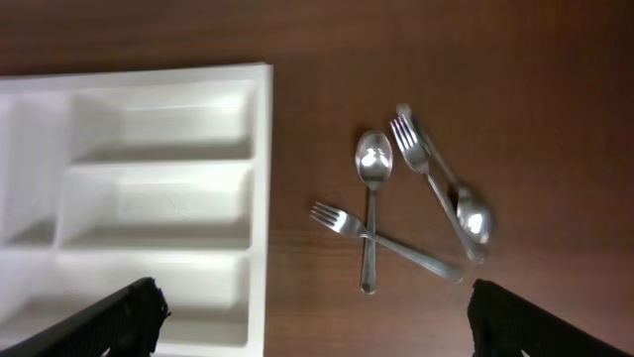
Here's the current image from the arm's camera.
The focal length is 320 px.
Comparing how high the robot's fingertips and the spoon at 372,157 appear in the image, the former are lower.
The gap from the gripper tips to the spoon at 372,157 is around 12.5 inches.
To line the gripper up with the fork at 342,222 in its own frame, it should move 1.3 inches right and 5.8 inches down.
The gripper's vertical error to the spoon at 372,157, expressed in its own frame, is 2.8 inches down.
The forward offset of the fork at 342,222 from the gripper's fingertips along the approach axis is 10.6 inches.
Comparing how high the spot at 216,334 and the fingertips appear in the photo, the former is lower.
